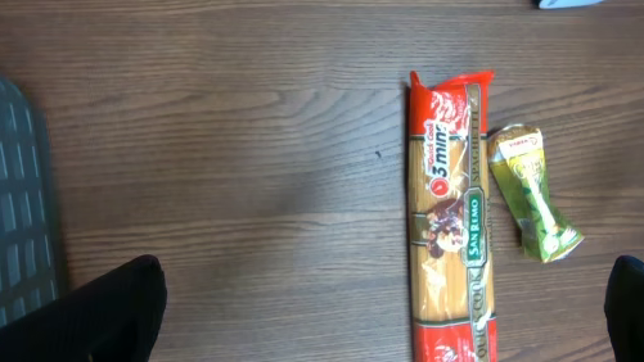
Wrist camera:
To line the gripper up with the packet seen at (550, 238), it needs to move 16.6 cm right.
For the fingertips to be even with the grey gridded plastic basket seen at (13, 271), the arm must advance 13.9 cm.
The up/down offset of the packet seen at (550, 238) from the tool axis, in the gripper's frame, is 19.4 cm down.
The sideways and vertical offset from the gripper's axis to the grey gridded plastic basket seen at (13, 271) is 24.7 cm left and 13.7 cm down.
